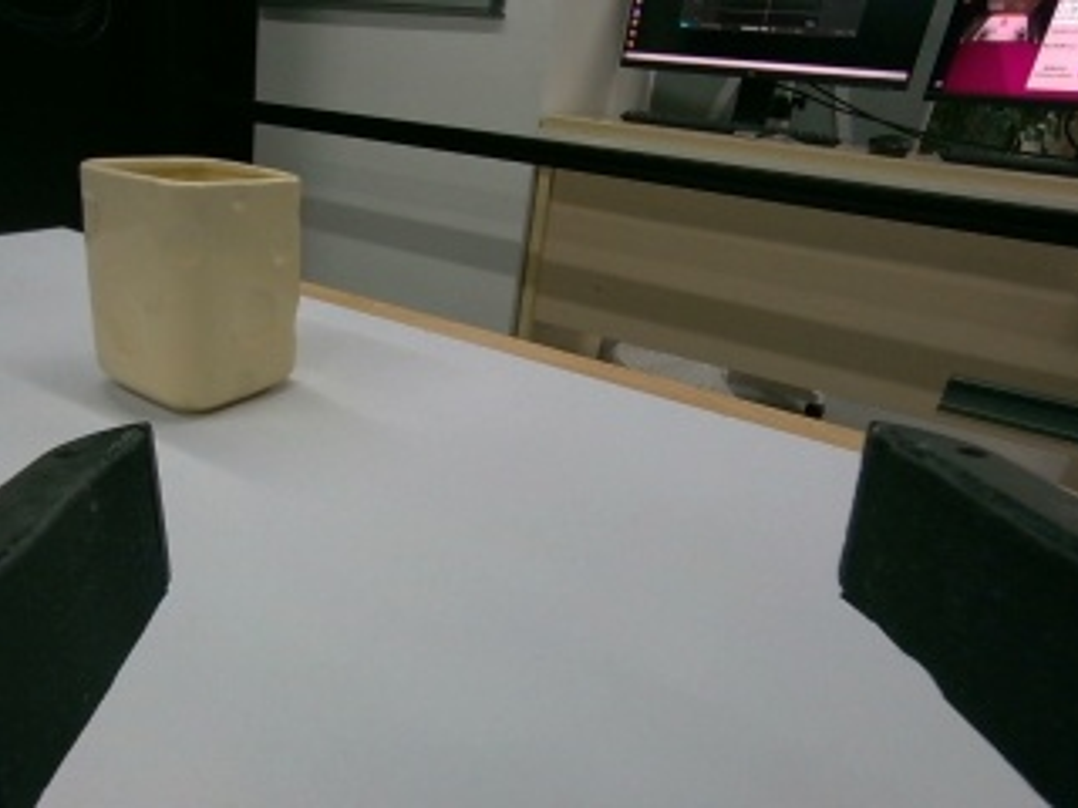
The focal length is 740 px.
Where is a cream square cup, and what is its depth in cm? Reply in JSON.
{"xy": [190, 217], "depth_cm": 30.8}
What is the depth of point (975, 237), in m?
1.153
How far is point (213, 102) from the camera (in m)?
1.279
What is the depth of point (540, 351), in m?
0.560
